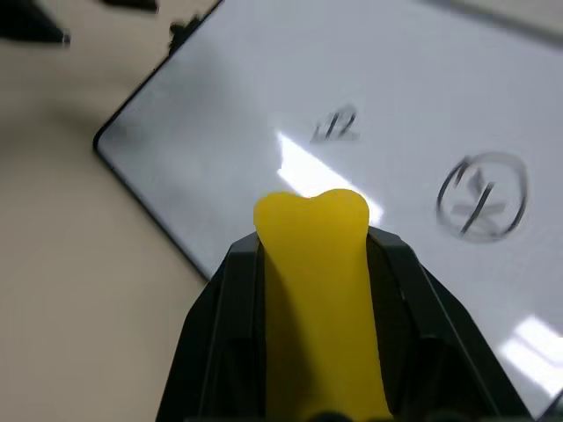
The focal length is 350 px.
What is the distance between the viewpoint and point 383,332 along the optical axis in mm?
77

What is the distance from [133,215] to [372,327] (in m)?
0.17

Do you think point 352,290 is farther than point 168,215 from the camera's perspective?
No

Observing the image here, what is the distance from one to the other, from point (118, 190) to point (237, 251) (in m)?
0.17

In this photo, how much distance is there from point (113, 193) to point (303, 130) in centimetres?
12.9

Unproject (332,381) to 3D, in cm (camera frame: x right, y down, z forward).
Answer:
(1.3, 4.0, 8.0)

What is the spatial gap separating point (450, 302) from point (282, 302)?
38 millimetres

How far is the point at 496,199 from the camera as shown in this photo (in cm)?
16.4

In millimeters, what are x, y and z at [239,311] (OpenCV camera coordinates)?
(-7, 19, 65)

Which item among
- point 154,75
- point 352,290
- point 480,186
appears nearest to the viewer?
point 352,290

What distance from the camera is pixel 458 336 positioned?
6.2 cm

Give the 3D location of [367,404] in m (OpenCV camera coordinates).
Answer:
(0.020, 0.043, 0.077)

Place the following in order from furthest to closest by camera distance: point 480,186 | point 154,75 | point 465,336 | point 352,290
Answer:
point 154,75, point 480,186, point 352,290, point 465,336

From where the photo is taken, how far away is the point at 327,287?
0.285 feet

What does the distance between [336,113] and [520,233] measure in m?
0.11

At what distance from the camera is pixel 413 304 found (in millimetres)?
65

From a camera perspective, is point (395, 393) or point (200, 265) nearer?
point (395, 393)

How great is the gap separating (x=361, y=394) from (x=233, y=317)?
3.7cm

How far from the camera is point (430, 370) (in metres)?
0.06

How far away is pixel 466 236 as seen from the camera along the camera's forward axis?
0.16 m

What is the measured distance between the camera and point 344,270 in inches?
3.47

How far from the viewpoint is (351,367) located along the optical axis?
0.08m

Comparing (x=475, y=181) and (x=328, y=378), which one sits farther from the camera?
(x=475, y=181)
